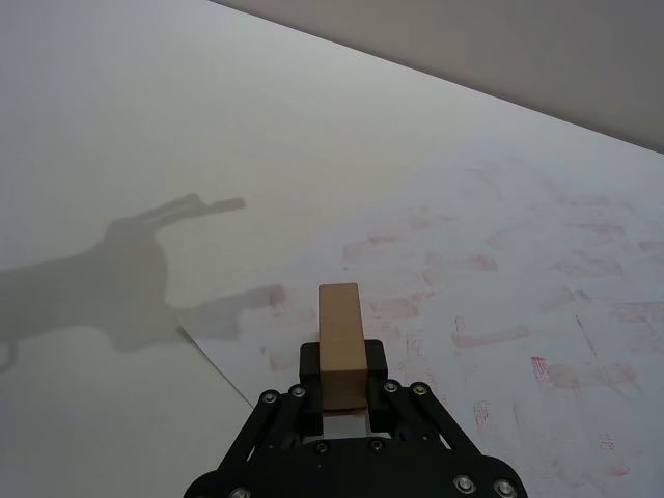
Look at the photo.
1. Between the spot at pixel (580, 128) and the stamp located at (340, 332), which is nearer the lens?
the stamp located at (340, 332)
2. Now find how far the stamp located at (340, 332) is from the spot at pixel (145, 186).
19 cm
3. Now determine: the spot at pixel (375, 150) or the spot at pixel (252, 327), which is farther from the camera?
the spot at pixel (375, 150)
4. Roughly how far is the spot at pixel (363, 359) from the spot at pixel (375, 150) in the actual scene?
21 cm
